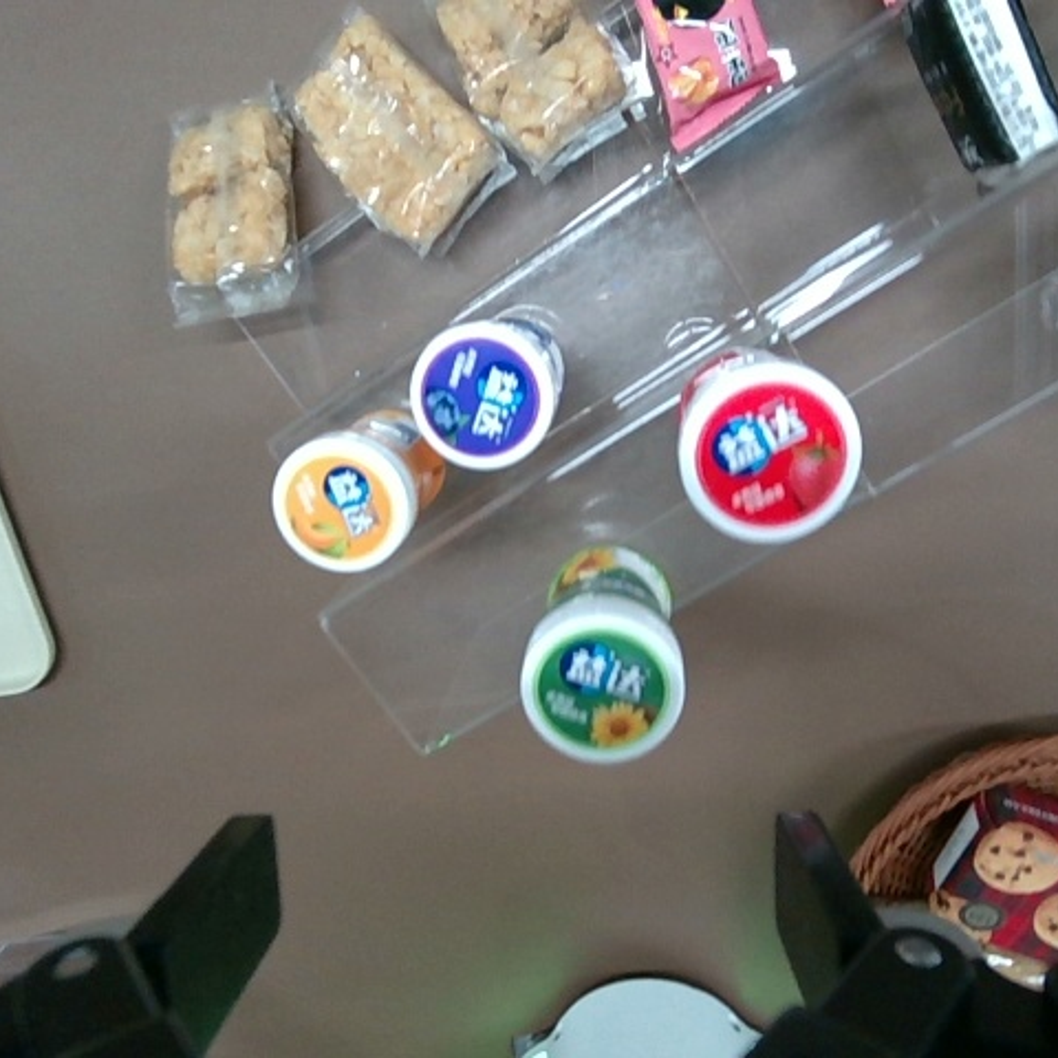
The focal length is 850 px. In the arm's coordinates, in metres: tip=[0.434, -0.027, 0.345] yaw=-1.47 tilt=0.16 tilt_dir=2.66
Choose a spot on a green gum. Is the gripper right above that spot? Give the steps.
Green gum: pixel (605, 671)
Where the gripper would land: (625, 464)
Offset right in the image ≈ 0.003 m
Offset up in the image ≈ -0.025 m
Image right, in the arm's axes = (cos(yaw), sin(yaw)) = (cos(-1.47), sin(-1.47)) = (0.101, -0.995)
Image up, in the arm's axes = (-sin(yaw), cos(yaw)) = (0.995, 0.101)
Move = offset right × image right + offset up × image up = 0.003 × (0.101, -0.995) + (-0.025) × (0.995, 0.101) = (-0.025, -0.006) m
New position = tip + move = (0.434, -0.027) + (-0.025, -0.006) = (0.409, -0.033) m
Length of the move = √((-0.025)² + (-0.006)²) = 0.026 m
Lined up (within 0.02 m)? 0.026 ≥ 0.02, so no
